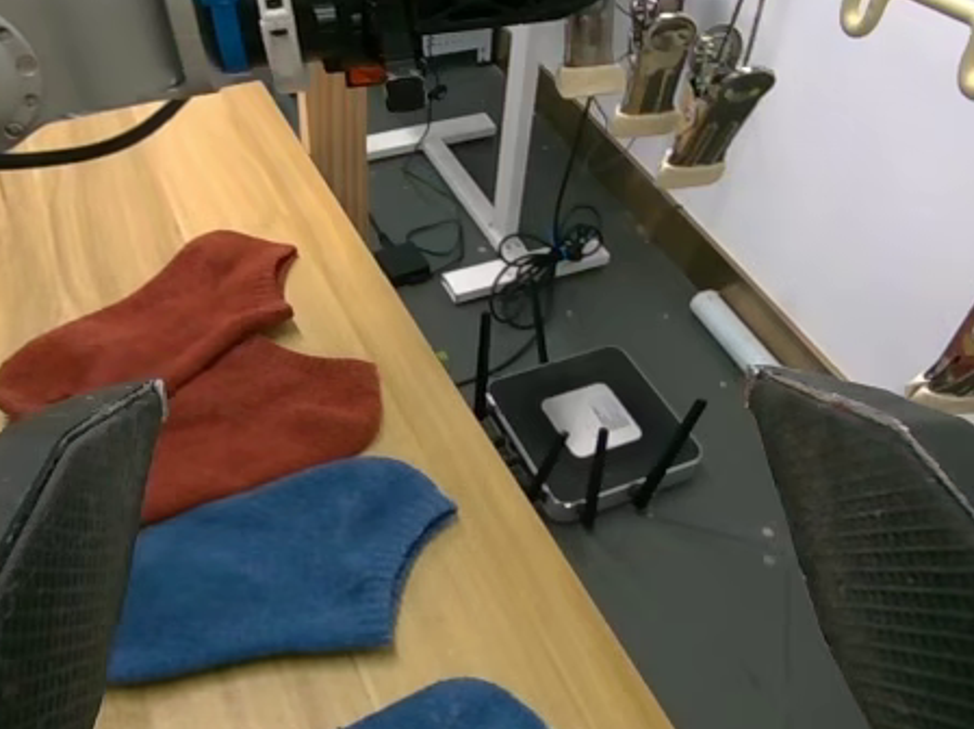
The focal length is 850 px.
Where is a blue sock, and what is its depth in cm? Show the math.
Location: (289, 567)
Endpoints: (265, 487), (291, 652)
Size in the image = √((291 - 265)² + (652 - 487)²) = 167 px
Real size ≈ 7.7 cm
Distance from the camera = focal length · real size / size in the image = 850 · 7.7 / 167 = 39.2 cm
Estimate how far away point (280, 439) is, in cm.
41.8
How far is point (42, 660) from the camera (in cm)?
6.9
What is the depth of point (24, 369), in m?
0.441
